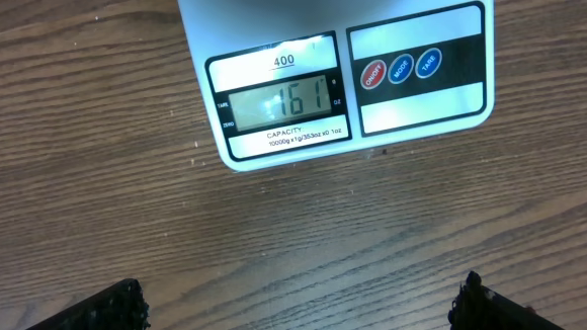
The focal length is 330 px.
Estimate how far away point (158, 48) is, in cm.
18.6
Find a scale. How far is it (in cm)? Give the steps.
Location: (335, 20)
Endpoints: (199, 86), (494, 86)
Apparent size = 494 - 199 = 295 px
Real size ≈ 15.5 cm
Depth = focal length * real size / apparent size = 330 * 15.5 / 295 = 17.3 cm
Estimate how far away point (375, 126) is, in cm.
17.8
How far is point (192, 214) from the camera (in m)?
0.206
